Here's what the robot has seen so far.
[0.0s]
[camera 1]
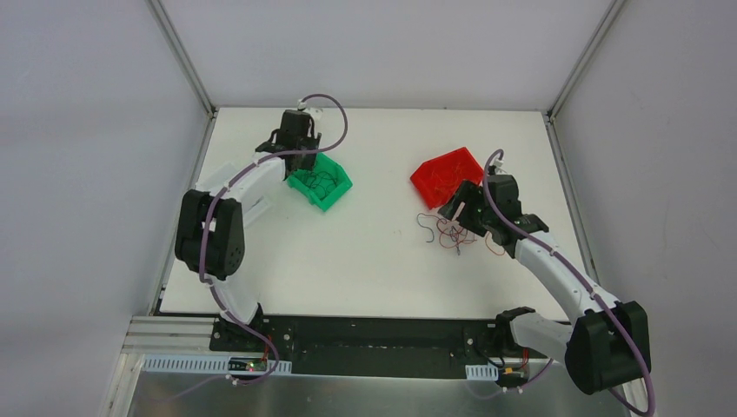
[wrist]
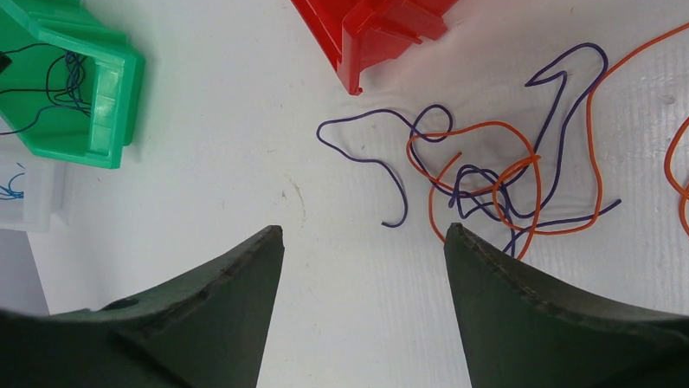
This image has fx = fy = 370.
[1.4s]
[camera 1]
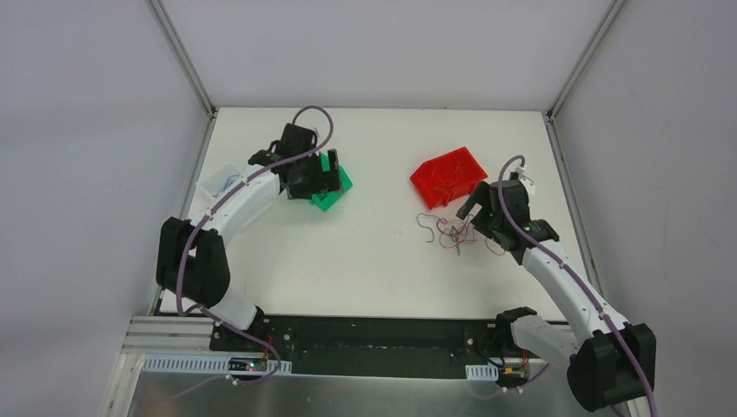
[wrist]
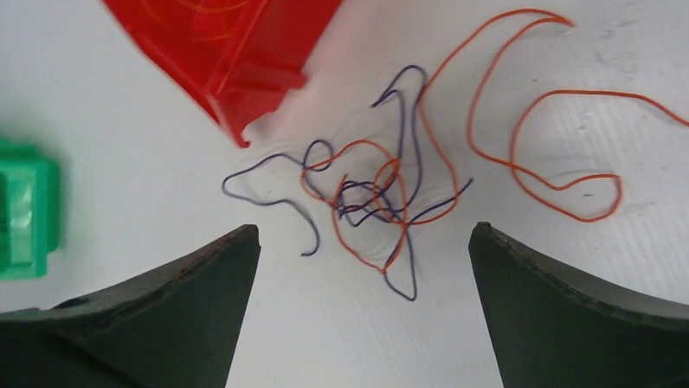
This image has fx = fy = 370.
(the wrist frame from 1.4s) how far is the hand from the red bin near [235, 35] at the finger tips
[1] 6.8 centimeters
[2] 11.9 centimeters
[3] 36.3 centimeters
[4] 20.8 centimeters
2
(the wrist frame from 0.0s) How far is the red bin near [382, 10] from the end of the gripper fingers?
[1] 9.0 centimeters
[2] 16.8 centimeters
1
